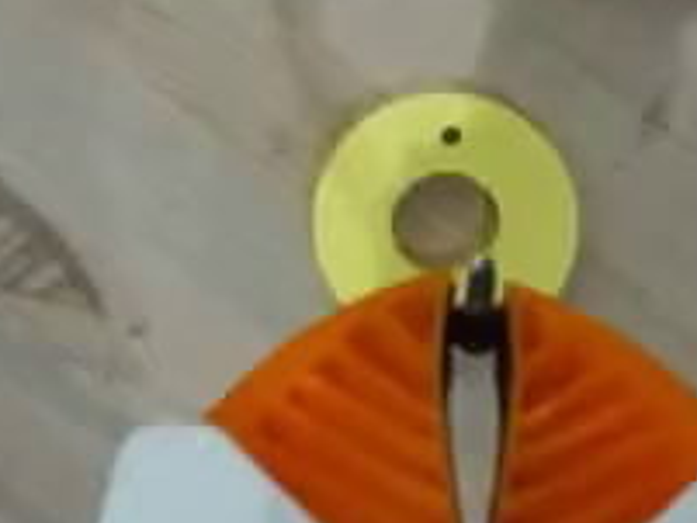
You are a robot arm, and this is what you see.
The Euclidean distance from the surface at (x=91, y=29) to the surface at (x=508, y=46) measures 13.7cm.
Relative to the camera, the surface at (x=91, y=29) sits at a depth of 42.2cm.
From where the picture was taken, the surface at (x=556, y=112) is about 42.3cm away.
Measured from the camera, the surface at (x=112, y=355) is 45.0cm away.
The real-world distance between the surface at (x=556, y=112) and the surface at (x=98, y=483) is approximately 20.9cm.
